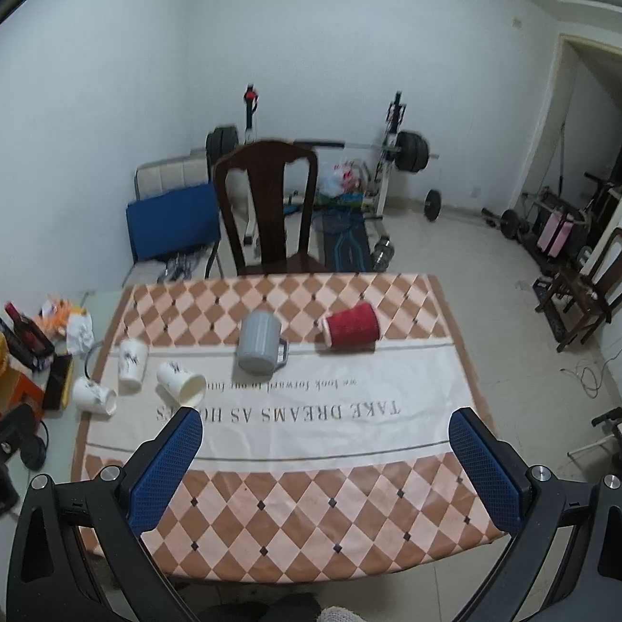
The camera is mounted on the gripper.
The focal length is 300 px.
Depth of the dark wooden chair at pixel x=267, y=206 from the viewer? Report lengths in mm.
1138 millimeters
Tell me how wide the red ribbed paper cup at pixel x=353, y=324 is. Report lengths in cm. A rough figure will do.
8 centimeters
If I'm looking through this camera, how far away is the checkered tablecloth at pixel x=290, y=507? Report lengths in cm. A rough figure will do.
45 centimeters
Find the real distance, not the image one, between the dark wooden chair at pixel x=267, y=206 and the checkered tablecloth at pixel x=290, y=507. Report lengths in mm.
1082 millimeters
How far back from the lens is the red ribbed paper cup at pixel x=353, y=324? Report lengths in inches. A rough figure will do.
25 inches
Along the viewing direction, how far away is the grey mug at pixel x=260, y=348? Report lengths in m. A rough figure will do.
0.57 meters
